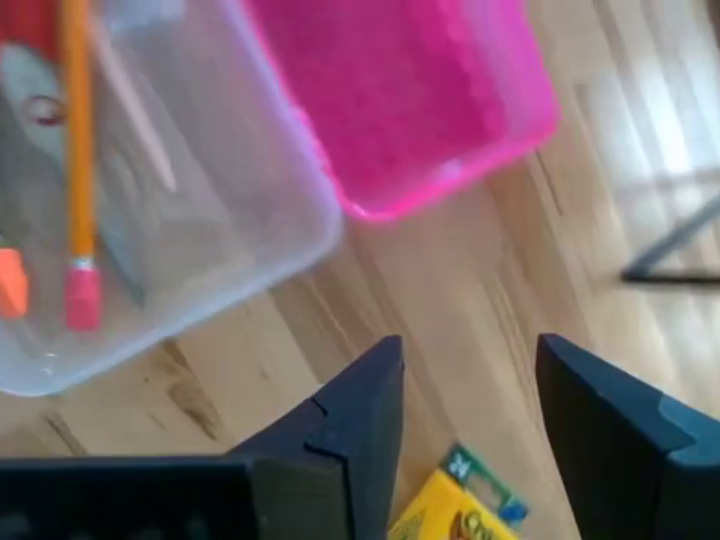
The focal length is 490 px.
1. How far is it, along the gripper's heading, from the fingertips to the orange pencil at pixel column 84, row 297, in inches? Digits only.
3.0
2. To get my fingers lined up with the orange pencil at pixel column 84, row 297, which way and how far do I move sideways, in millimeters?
145 to the left
